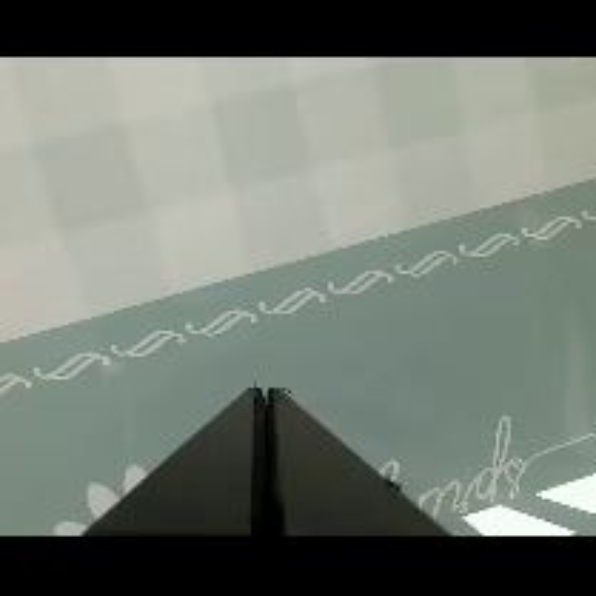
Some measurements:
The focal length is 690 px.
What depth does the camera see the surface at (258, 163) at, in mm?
313 mm, roughly.

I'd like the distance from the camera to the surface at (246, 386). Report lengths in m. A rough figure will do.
About 0.32 m from the camera.

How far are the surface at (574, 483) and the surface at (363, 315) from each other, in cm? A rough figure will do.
Roughly 15 cm in a straight line.

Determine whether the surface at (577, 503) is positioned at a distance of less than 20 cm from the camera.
no

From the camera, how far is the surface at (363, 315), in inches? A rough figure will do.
13 in from the camera.

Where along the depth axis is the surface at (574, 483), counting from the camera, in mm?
The depth is 372 mm.

